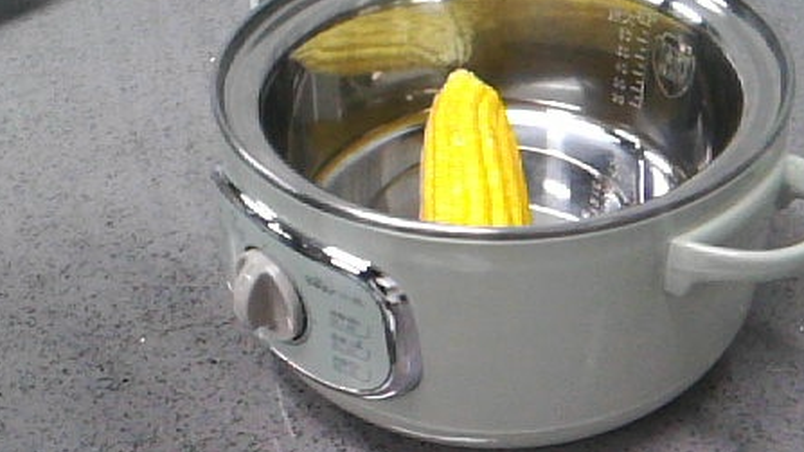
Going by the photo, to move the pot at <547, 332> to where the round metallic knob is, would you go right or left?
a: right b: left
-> b
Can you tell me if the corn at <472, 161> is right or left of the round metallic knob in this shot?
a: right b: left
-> a
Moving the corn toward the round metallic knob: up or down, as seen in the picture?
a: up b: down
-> b
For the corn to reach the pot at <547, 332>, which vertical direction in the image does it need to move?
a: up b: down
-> b
